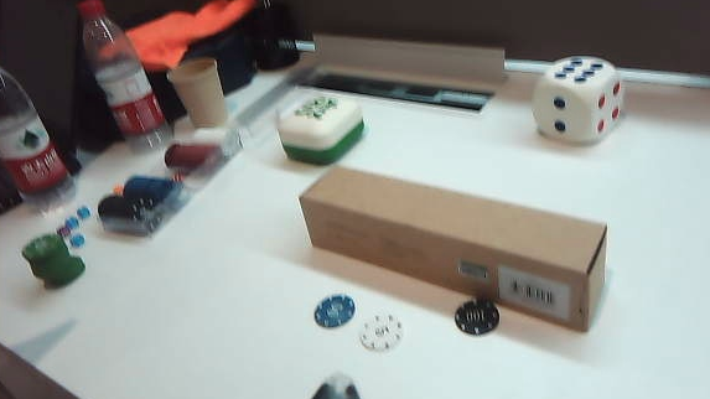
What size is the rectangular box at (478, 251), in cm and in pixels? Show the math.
Physical size: about 29.2 cm
Endpoints: (304, 213), (603, 279)
Size in the image = sqrt((603 - 304)^2 + (279 - 213)^2) = 306 px
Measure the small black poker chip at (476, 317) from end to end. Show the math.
Physical size: about 3.8 cm
Endpoints: (456, 324), (497, 310)
Size in the image = sqrt((497 - 456)^2 + (324 - 310)^2) = 43 px
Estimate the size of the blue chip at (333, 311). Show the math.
Physical size: about 3.8 cm
Endpoints: (315, 316), (355, 306)
Size in the image = sqrt((355 - 315)^2 + (316 - 306)^2) = 41 px
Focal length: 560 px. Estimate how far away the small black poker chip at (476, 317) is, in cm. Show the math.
Depth = focal length * physical size / size in the image = 560 * 3.8 / 43 = 49.5 cm
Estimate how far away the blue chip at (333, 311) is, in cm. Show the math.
Depth = focal length * physical size / size in the image = 560 * 3.8 / 41 = 51.9 cm
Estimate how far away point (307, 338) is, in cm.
50.6
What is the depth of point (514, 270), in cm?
46.7
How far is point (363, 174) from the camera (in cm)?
58.9
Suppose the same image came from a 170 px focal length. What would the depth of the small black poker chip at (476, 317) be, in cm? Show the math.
Depth = focal length * physical size / size in the image = 170 * 3.8 / 43 = 15.0 cm
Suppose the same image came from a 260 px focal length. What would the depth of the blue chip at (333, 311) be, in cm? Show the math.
Depth = focal length * physical size / size in the image = 260 * 3.8 / 41 = 24.1 cm
